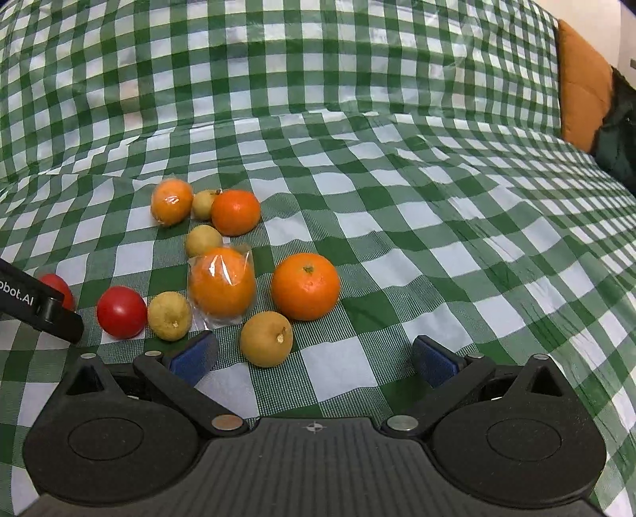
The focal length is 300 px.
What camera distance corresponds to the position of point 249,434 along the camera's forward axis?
53 mm

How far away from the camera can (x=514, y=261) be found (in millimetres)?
208

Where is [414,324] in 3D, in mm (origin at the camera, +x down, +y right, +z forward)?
(33, 56, 160)

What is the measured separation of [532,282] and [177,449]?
0.246 meters

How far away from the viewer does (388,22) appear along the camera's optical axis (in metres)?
0.390

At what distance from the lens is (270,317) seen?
140mm

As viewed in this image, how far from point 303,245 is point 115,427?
174mm

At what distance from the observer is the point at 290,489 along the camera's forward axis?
0.039m

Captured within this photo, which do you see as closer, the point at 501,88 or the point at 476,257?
the point at 476,257

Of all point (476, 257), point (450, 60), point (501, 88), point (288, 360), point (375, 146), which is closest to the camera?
point (288, 360)

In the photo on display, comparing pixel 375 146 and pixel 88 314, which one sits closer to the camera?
pixel 88 314

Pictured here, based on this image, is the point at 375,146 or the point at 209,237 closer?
the point at 209,237

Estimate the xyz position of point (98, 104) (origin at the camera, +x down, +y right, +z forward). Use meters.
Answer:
(-0.264, -0.356, 0.334)

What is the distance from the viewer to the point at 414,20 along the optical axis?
1.291ft

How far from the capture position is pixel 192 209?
22.5 centimetres

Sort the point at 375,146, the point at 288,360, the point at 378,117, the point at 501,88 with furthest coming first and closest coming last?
the point at 501,88 → the point at 378,117 → the point at 375,146 → the point at 288,360

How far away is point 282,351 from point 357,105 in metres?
0.468

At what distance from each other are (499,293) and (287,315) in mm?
146

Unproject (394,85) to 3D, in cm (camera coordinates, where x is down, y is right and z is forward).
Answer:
(-32.8, 14.3, 45.8)

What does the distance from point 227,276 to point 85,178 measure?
28.9 cm

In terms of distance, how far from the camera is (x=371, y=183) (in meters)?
0.277

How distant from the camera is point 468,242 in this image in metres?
0.223

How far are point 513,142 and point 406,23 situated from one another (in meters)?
0.310
